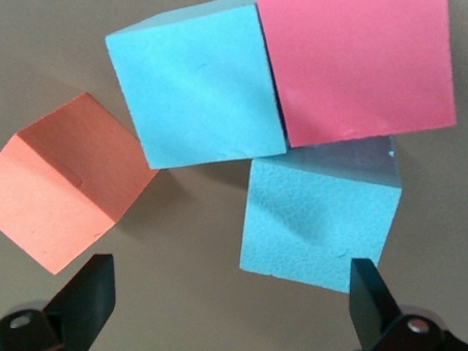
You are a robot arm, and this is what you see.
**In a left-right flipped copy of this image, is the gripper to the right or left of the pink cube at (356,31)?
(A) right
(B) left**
(A)

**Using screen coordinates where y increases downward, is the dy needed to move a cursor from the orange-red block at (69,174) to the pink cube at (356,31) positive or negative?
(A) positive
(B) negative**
(B)

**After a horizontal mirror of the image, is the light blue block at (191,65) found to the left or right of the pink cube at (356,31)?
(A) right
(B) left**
(A)

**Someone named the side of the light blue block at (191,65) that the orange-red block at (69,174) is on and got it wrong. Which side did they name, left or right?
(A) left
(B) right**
(B)

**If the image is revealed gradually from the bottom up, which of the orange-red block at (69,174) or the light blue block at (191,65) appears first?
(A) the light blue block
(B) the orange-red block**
(B)

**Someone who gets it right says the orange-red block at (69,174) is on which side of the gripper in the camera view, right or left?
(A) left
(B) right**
(A)

